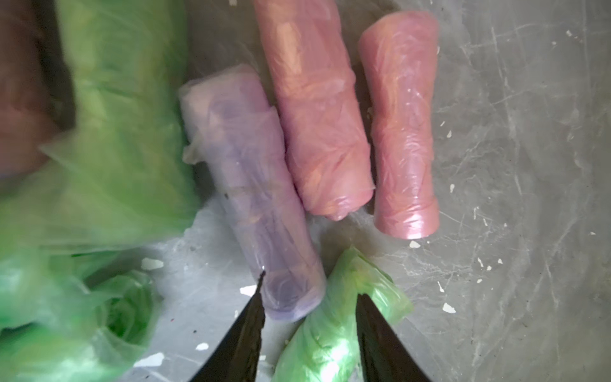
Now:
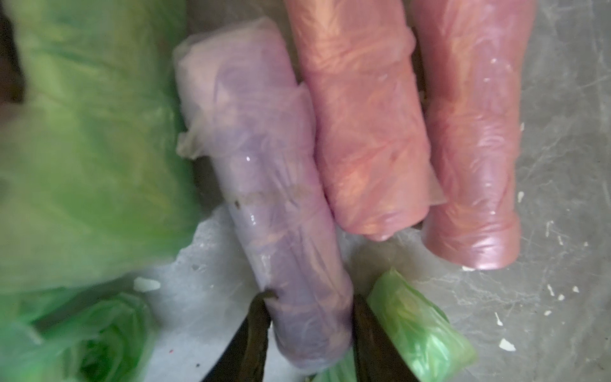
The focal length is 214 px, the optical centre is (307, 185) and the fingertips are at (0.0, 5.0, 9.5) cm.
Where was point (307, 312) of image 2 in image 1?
[280, 275]
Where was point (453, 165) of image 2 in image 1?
[388, 163]
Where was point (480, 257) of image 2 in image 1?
[408, 230]
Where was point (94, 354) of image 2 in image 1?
[113, 317]
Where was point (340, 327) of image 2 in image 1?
[307, 287]
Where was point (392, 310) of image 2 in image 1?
[348, 274]
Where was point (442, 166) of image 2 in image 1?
[382, 164]
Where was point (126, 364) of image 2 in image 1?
[137, 327]
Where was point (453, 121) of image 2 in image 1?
[386, 132]
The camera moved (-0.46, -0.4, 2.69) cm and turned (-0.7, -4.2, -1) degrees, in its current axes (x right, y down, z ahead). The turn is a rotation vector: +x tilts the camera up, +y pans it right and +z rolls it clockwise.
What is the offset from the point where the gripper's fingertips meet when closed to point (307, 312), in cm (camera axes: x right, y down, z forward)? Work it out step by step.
In image 1: (280, 275)
Lens distortion: small
Corrected for the turn = (280, 275) rotated by (0.7, 4.2, 1) degrees = (294, 271)
Shift in y = 271 - 312 = -41 px
Pixels from centre = 271 - 185 = 86 px
Depth = (focal length * move down - pixels from centre * move ahead) / shift = (214 * (-0.4) - 86 * 2.69) / (-41) = (-85.6 - 231.34) / (-41) = -316.94 / (-41) = 7.7 cm
Right of the camera ≈ 0.0 cm
Down from the camera ≈ 4.3 cm
Offset = (right, down, depth) - fingertips = (0.0, 4.3, 7.7) - (0.0, 5.0, 9.5) = (0.0, -0.7, -1.8) cm
Between the fingers? maybe
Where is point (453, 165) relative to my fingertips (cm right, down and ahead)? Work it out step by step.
In image 1: (388, 163)
Lens distortion: small
Corrected for the turn = (388, 163) rotated by (0.7, 4.2, 1) degrees = (407, 161)
Shift in x = 407 - 453 = -46 px
Pixels from centre = 407 - 307 = 100 px
Depth = (focal length * move right - pixels from centre * move ahead) / shift = (214 * (-0.46) - 100 * 2.69) / (-46) = (-98.44 - 269) / (-46) = -367.44 / (-46) = 8.0 cm
Right of the camera = (x - centre x) * depth / focal length = (453 - 307) * 8.0 / 214 = 5.5 cm
Down from the camera = (y - centre y) * depth / focal length = (165 - 185) * 8.0 / 214 = -0.7 cm
Offset = (right, down, depth) - fingertips = (5.5, -0.7, 8.0) - (0.0, 5.0, 9.5) = (5.5, -5.7, -1.5) cm
Between the fingers? no
